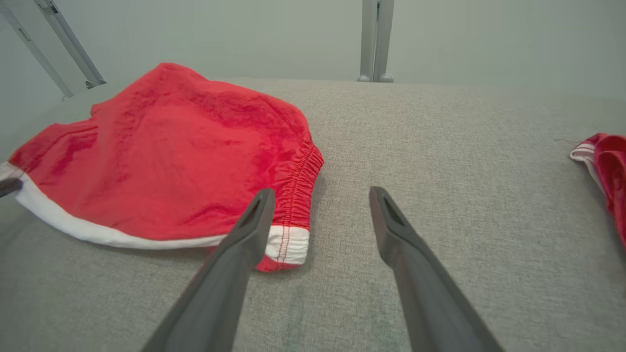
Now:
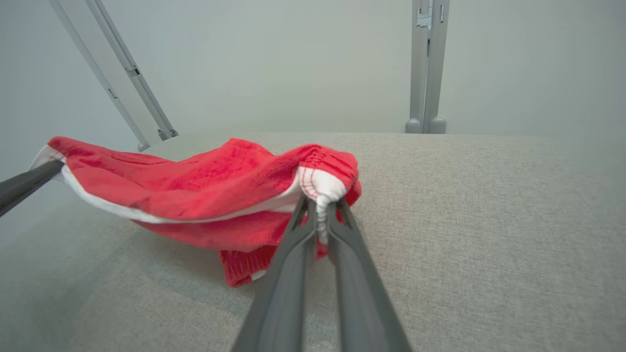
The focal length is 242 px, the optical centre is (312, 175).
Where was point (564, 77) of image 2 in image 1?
[495, 39]
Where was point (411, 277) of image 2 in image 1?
[347, 190]
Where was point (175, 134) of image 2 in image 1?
[104, 83]
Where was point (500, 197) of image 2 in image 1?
[426, 127]
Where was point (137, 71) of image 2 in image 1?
[54, 9]
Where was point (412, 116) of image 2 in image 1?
[362, 73]
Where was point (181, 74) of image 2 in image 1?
[109, 14]
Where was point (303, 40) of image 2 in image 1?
out of view
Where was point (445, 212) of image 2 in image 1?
[380, 140]
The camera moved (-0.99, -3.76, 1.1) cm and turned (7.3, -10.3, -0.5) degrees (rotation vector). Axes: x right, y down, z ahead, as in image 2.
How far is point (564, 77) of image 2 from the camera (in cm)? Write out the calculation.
Match in image 1: (495, 39)
Lens distortion: too large to triangulate
Depth by eye ≈ 46.4 cm
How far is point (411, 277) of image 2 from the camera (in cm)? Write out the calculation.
Match in image 1: (347, 190)
Lens distortion: small
Without the rotation = (347, 190) rotated by (-7.3, 10.3, 0.5) degrees = (394, 223)
Shift in y = 223 − 277 = -54 px
Pixels from centre = 223 − 175 = 48 px
Depth = (focal length × move down − pixels from centre × move ahead) / shift = (242 × (-3.76) − 48 × 1.1) / (-54) = (-909.92 − 52.8) / (-54) = -962.72 / (-54) = 17.8 cm
